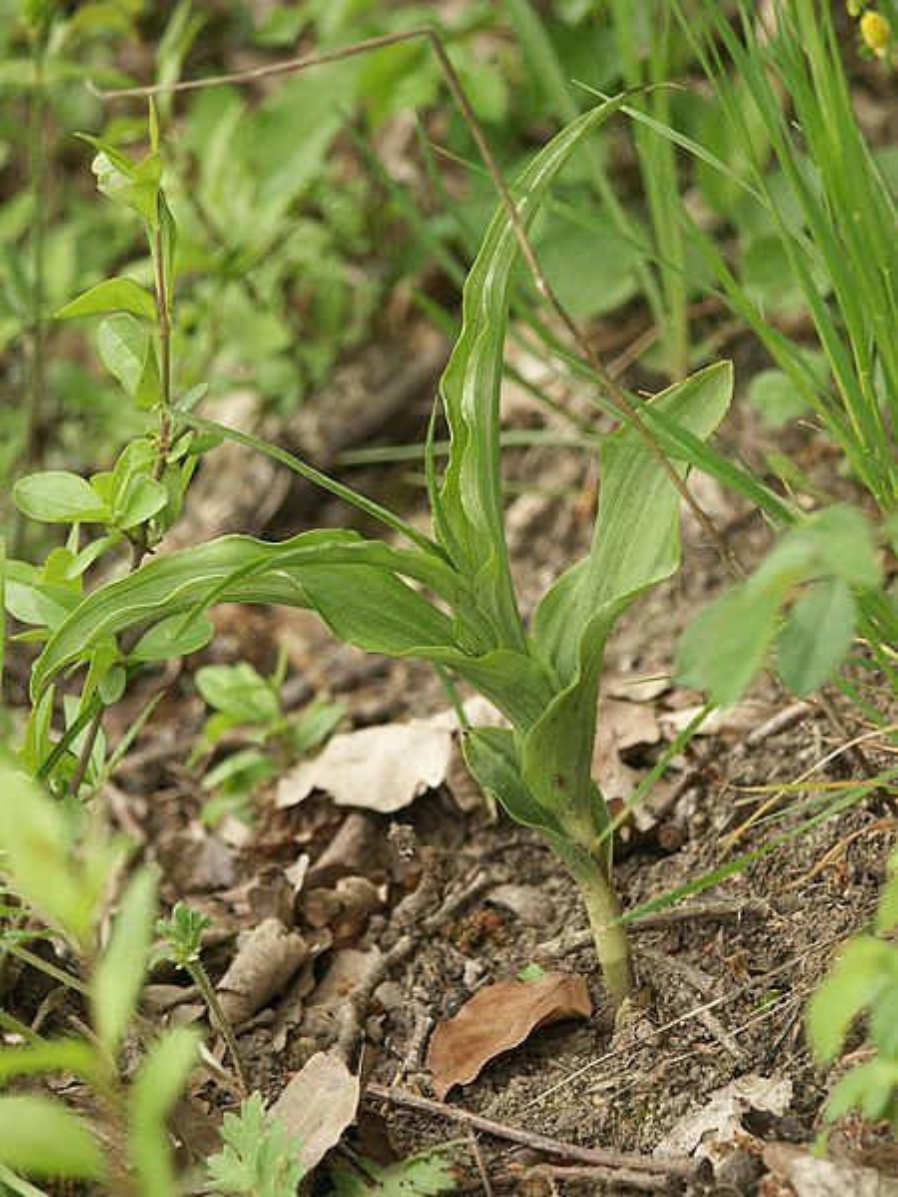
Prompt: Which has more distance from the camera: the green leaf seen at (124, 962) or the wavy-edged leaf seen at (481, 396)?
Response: the wavy-edged leaf

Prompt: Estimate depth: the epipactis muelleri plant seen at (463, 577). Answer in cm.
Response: 49.0 cm

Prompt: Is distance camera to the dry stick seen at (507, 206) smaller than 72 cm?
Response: yes

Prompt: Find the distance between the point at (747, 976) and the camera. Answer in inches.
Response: 20.0 in

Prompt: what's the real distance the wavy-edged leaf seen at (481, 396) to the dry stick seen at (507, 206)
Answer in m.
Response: 0.047 m

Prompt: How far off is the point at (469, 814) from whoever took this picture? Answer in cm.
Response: 63.3 cm

